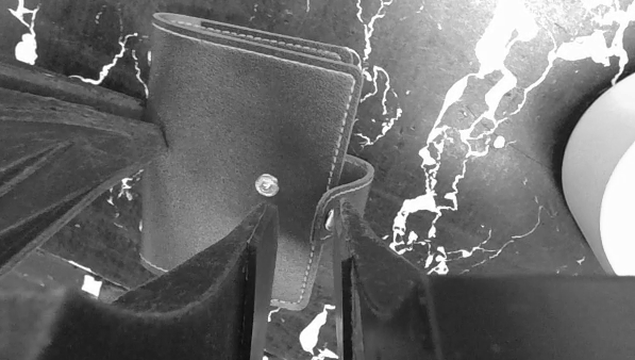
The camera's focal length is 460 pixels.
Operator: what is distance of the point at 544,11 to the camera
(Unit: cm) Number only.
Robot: 15.7
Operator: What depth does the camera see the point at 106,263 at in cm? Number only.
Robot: 22.1
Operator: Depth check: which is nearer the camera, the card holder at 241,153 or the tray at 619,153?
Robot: tray
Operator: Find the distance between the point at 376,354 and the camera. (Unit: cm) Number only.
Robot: 5.3
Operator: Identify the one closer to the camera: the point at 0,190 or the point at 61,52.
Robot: point at 0,190
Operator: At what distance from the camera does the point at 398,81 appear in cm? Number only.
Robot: 17.2
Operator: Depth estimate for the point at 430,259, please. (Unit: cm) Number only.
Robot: 20.2
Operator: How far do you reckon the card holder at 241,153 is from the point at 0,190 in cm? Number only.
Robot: 7.5
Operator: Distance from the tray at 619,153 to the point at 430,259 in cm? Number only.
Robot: 9.0
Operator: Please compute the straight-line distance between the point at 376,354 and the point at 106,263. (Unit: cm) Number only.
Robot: 20.0
